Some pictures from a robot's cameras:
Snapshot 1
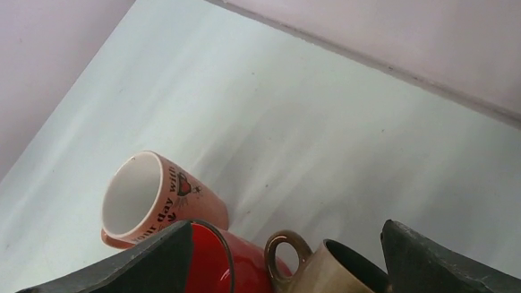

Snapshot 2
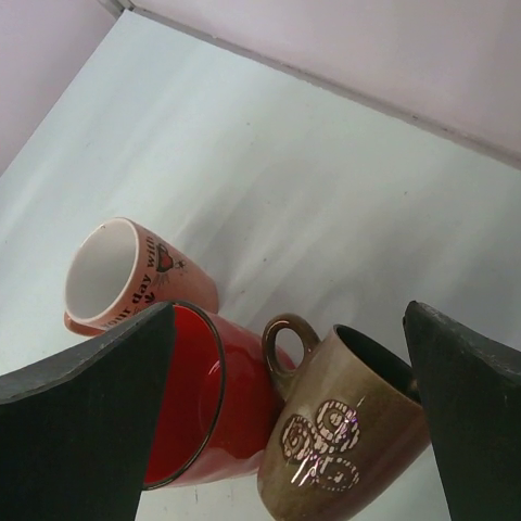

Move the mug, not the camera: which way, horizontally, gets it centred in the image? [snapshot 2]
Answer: right
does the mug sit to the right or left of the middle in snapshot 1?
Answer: left
